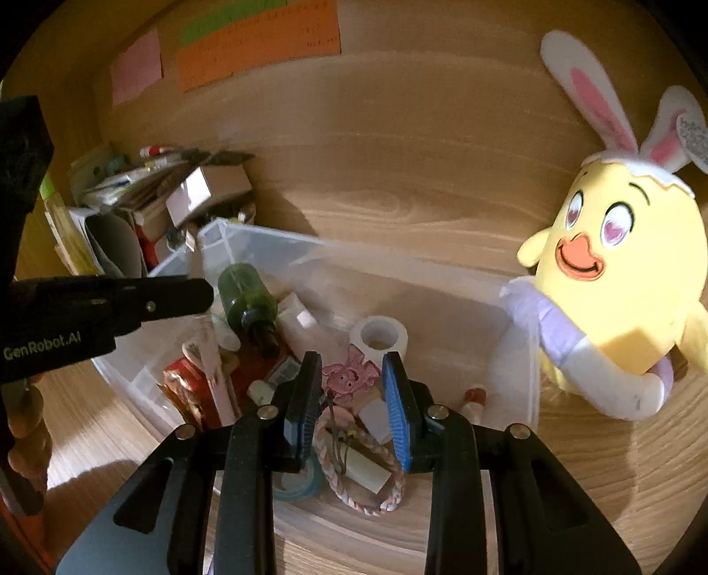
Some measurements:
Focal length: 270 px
[request] Pixel [461, 286] is it farther from camera than pixel [453, 330]? Write 1 for yes and 0 for no.
[reply] 0
[request] In this photo, does pixel [211, 158] lie less than 9 centimeters from the point the shot was taken from? Write 1 for yes and 0 for no.
[reply] 0
[request] Looking at this photo, what's the depth of pixel [510, 398]? Roughly is fine.
[reply] 12 centimeters
[request] Please compare pixel [375, 116] and pixel [162, 129] and say which is nearer to the camera.
[reply] pixel [375, 116]
[request] Range to pixel [121, 349]? Roughly is fine.
[reply] 15 centimeters
[request] How far apart are pixel [162, 129] and pixel [375, 116] in real space, point to point? Roughly is fine.
[reply] 29 centimeters
